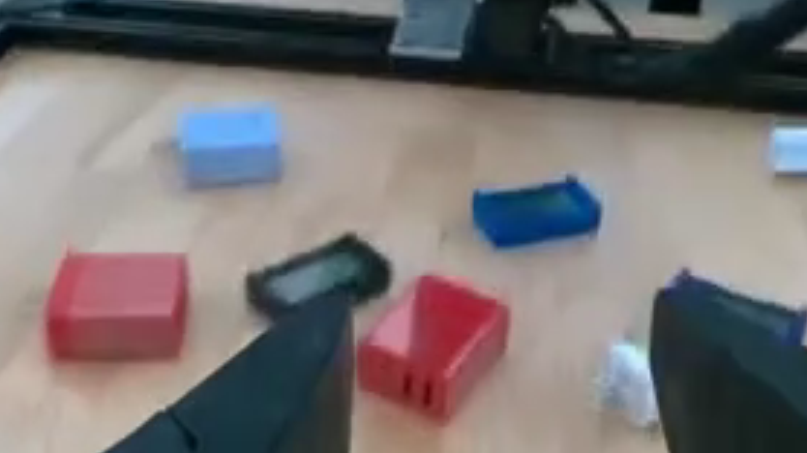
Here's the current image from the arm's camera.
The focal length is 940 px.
<question>the pale blue block at column 224, row 135 how wide
A: 0.06 m B: 0.03 m</question>
<answer>A</answer>
<question>Jaw opening for the red block at column 433, row 349?
A: 0.03 m B: 0.05 m</question>
<answer>B</answer>
<question>Which object, the pale blue block at column 224, row 135 or the red block at column 433, row 349, has more distance to the camera?
A: the red block B: the pale blue block</question>
<answer>B</answer>
<question>Estimate how far the red block at column 433, row 349 lies from the pale blue block at column 224, row 135 in the physical scene.
A: 0.21 m B: 0.10 m</question>
<answer>A</answer>
